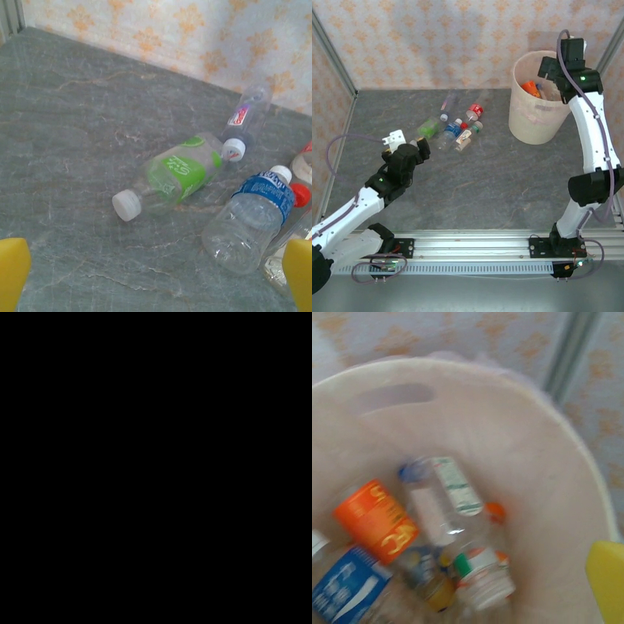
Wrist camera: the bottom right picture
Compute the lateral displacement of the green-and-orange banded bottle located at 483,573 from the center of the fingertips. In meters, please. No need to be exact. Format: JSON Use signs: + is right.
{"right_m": 0.04}
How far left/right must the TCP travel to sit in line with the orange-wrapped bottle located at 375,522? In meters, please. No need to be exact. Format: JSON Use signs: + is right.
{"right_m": -0.07}
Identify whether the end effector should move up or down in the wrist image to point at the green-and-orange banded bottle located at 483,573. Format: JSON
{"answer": "down"}
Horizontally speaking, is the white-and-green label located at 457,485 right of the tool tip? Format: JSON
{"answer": true}
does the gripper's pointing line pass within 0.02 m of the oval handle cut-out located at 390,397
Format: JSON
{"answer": false}
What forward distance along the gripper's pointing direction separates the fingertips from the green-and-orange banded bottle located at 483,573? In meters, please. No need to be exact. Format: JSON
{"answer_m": 0.11}
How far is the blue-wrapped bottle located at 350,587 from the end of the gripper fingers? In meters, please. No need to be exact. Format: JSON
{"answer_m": 0.18}
